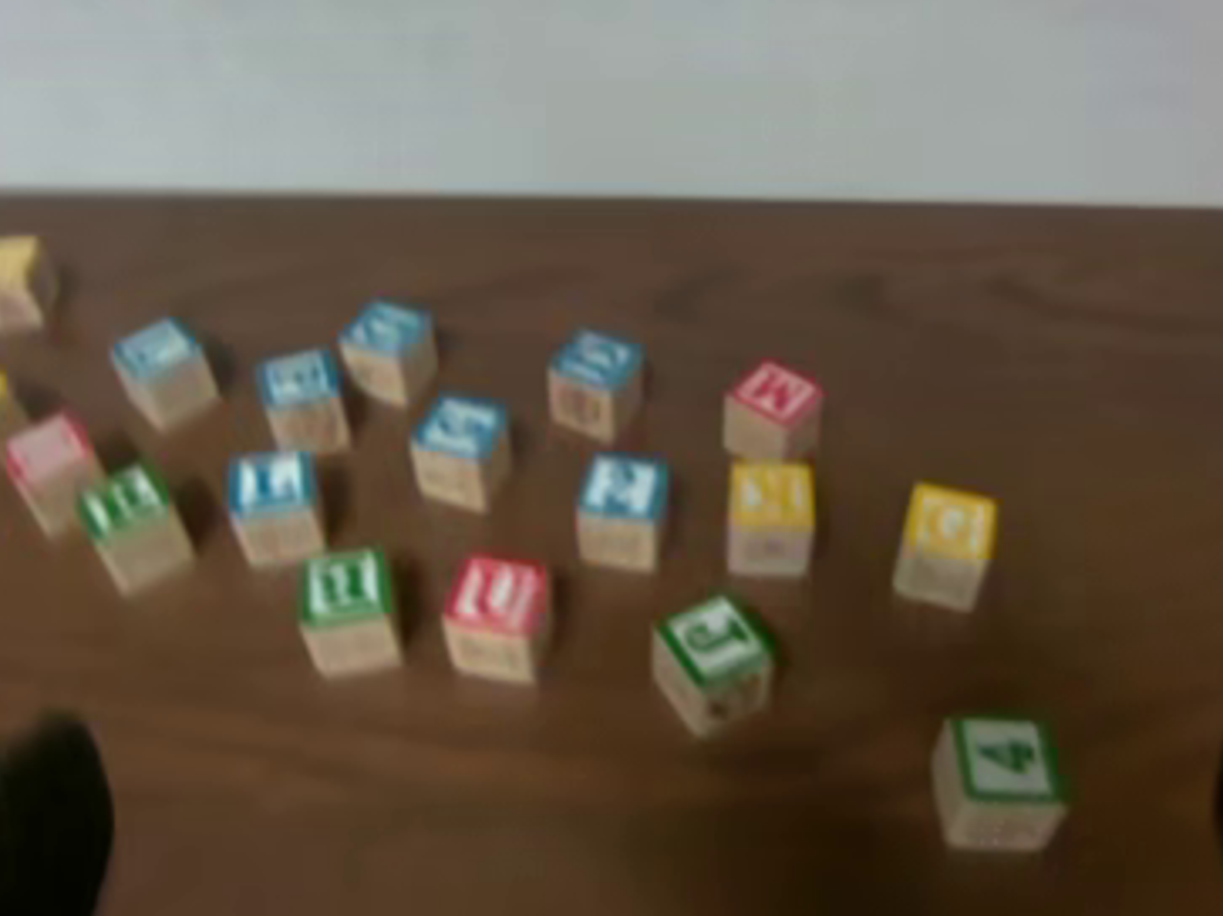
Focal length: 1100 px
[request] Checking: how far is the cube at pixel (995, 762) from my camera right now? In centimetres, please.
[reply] around 33.5 centimetres
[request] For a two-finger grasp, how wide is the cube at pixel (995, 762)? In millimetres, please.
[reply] around 38 millimetres
